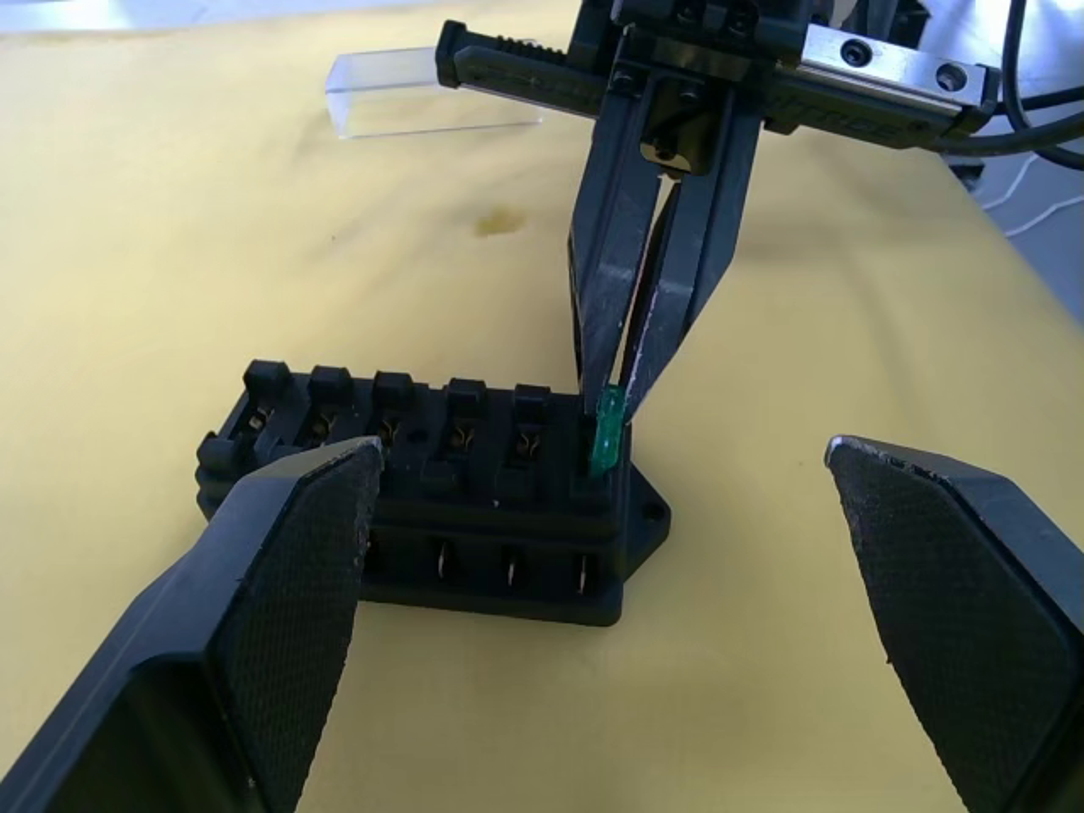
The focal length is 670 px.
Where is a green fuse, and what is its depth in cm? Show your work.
Position in the image: (612, 405)
Edges: (602, 474), (615, 387)
Apparent span = √((615 − 602)² + (474 − 387)²) = 88 px
Real span ≈ 1.8 cm
Distance from the camera = focal length × real span / apparent span = 670 × 1.8 / 88 = 13.7 cm
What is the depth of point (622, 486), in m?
0.14
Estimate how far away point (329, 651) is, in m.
0.08
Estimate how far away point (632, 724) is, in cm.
12.7
